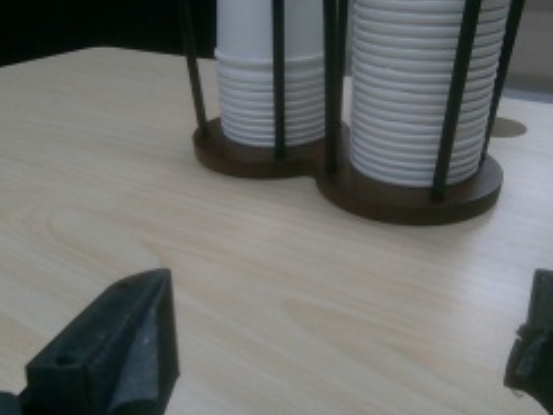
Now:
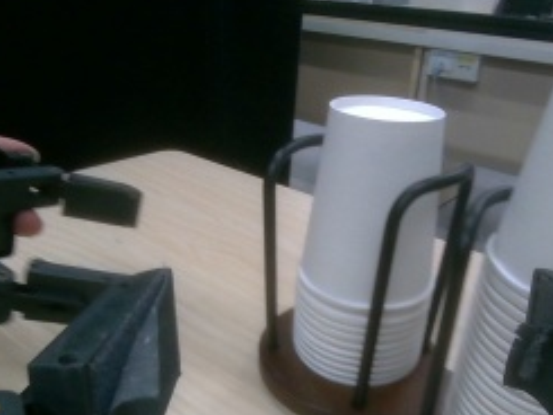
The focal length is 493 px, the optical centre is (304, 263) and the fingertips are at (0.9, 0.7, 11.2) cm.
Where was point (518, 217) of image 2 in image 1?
out of view
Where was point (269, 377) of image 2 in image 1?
[202, 152]
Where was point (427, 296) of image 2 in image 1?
[322, 53]
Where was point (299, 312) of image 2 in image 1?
[219, 92]
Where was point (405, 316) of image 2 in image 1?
[305, 72]
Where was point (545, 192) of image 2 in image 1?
out of view
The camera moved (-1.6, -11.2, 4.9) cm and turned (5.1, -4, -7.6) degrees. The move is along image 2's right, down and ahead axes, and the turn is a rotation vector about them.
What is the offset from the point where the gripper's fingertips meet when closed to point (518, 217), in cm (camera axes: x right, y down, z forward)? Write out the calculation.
In image 1: out of view, so can't triangulate
Depth ≈ 18.0 cm
Right of the camera = (x − centre x) × depth ÷ focal length = (518 − 304) × 18.0 ÷ 493 = 7.8 cm
Down from the camera = (y − centre y) × depth ÷ focal length = (217 − 263) × 18.0 ÷ 493 = -1.7 cm
Offset = (right, down, depth) − fingertips = (7.8, -1.7, 18.0) − (0.9, 0.7, 11.2) = (6.9, -2.4, 6.8) cm
Would closing now pinch that exact spot? no
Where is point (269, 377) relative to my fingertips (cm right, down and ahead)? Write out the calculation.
In image 1: (202, 152)
Lens distortion: small
Corrected for the turn = (202, 152) rotated by (-5.1, 4, 7.6) degrees = (251, 188)
Disparity in y = 188 − 377 = -189 px
Pixels from centre = 188 − 263 = -75 px
Depth = (focal length × move down − pixels from centre × move ahead) ÷ disparity = (493 × (-11.2) − (-75) × 4.9) ÷ (-189) = (-5521.6 − (-367.5)) ÷ (-189) = -5154.1 ÷ (-189) = 27.3 cm
Right of the camera = (x − centre x) × depth ÷ focal length = (269 − 304) × 27.3 ÷ 493 = -1.9 cm
Down from the camera = (y − centre y) × depth ÷ focal length = (377 − 263) × 27.3 ÷ 493 = 6.3 cm
Offset = (right, down, depth) − fingertips = (-1.9, 6.3, 27.3) − (0.9, 0.7, 11.2) = (-2.8, 5.6, 16.1) cm
Would closing now pinch that exact spot? no
